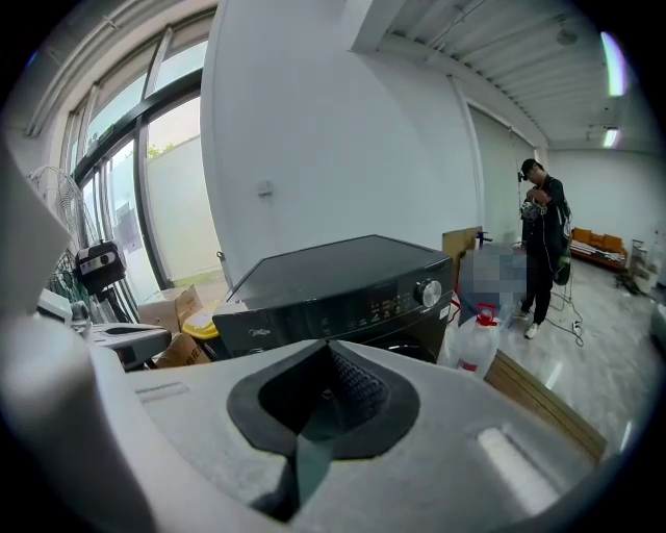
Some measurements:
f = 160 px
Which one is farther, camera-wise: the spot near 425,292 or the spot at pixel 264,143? the spot at pixel 264,143
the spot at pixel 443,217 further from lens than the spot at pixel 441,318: yes
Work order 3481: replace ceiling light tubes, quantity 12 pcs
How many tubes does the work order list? 12 pcs
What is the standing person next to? The person is standing next to a blurred-out patch, near the wall.
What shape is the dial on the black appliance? The dial is round.
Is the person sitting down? No, the person is standing.
